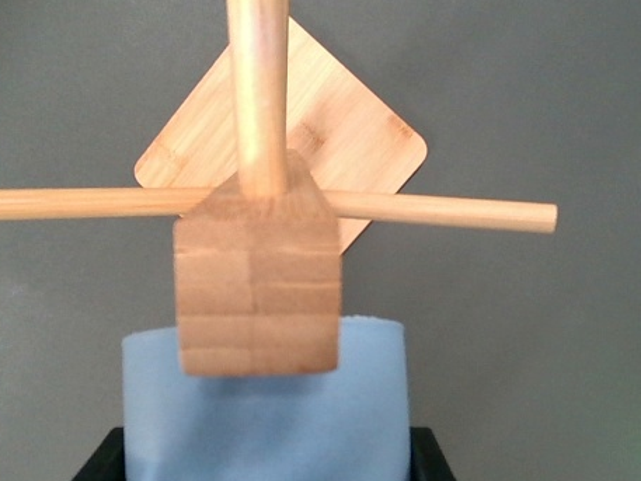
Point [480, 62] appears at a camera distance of 40.8 cm.
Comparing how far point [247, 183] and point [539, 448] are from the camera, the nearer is point [247, 183].
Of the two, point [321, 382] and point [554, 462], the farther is point [554, 462].
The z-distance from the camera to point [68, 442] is 44.5 cm.
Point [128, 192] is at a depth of 18.2 cm.
